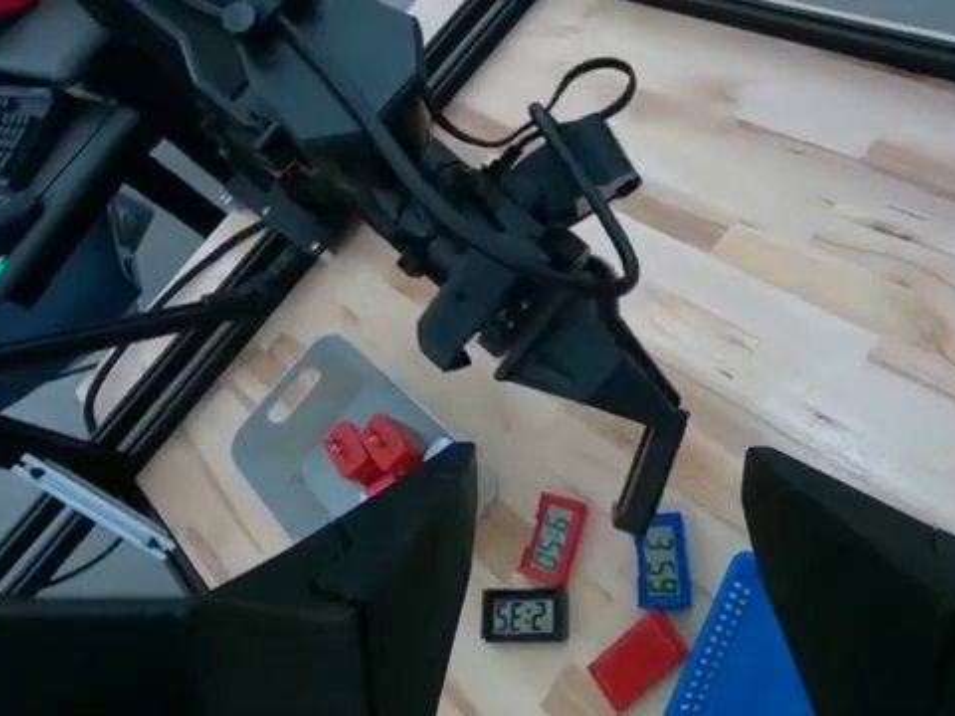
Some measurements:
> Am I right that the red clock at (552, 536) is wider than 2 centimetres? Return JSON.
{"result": true}
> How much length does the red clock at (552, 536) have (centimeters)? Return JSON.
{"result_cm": 6.6}
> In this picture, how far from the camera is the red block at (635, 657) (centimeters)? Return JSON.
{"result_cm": 42.5}
